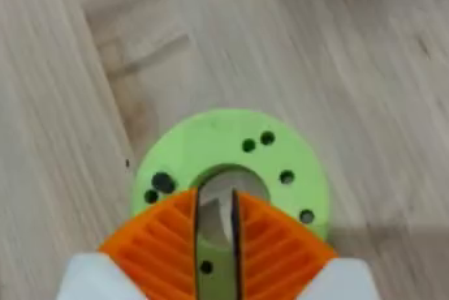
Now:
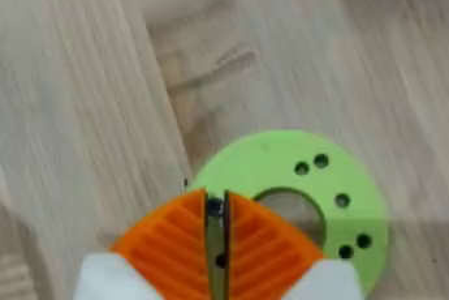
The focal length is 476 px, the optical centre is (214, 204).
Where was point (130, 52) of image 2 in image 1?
[70, 44]
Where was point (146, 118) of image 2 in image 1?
[87, 105]
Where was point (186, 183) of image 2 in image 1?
[128, 164]
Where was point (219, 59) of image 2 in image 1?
[155, 44]
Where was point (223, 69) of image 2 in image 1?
[159, 54]
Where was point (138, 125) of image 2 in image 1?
[80, 113]
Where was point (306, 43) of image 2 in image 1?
[237, 24]
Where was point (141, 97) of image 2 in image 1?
[82, 85]
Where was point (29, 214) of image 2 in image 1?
out of view
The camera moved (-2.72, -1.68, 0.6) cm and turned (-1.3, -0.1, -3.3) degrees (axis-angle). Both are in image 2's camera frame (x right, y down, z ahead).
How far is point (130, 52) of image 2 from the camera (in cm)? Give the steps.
Same point in image 1: (70, 44)
Lens distortion: small
Corrected for the turn = (70, 44) rotated by (1.3, 0.1, 3.3) degrees = (80, 24)
Shift in x = 80 − 130 = -50 px
Pixels from centre = 80 − 214 = -134 px
Depth = (focal length × move right − pixels from centre × move ahead) / shift = (476 × (-2.72) − (-134) × 0.6) / (-50) = (-1294.72 − (-80.4)) / (-50) = -1214.32 / (-50) = 24.3 cm
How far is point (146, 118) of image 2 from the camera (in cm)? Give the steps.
Same point in image 1: (87, 105)
Lens distortion: small
Corrected for the turn = (87, 105) rotated by (1.3, 0.1, 3.3) degrees = (93, 87)
Shift in x = 93 − 146 = -53 px
Pixels from centre = 93 − 214 = -121 px
Depth = (focal length × move right − pixels from centre × move ahead) / shift = (476 × (-2.72) − (-121) × 0.6) / (-53) = (-1294.72 − (-72.6)) / (-53) = -1222.12 / (-53) = 23.1 cm
